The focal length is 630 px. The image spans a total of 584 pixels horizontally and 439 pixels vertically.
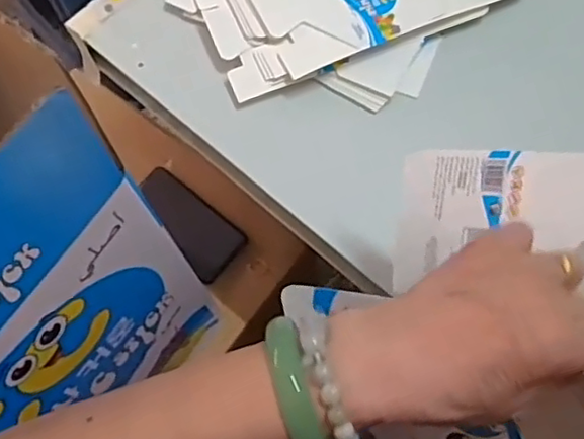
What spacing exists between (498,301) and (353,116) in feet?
1.04

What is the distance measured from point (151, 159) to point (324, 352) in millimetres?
582

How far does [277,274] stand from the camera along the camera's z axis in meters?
0.76

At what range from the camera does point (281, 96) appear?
58.9 cm

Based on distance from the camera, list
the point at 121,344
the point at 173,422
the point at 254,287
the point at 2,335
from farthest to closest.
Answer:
1. the point at 254,287
2. the point at 121,344
3. the point at 2,335
4. the point at 173,422

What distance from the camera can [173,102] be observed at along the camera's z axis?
598 mm

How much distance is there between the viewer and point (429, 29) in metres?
0.58

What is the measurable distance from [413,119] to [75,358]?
13.71 inches

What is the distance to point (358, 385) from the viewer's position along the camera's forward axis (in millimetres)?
288

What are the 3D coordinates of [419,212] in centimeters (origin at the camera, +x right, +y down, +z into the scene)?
(8.5, -0.5, 41.5)

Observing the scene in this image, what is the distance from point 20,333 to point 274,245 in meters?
0.39

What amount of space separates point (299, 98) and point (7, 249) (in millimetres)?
310

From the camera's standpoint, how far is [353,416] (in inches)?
11.27

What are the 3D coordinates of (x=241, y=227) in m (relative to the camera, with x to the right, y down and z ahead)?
(-0.061, 0.010, 0.789)

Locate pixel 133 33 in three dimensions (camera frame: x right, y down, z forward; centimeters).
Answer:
(-15.3, -18.1, 62.4)

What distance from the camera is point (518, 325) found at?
0.29m

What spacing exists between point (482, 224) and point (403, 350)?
0.13 m

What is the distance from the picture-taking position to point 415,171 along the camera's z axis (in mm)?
420

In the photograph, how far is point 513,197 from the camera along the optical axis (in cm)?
37.4

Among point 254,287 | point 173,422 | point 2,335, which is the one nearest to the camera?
point 173,422

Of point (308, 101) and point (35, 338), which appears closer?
point (35, 338)

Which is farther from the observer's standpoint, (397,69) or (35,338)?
(397,69)
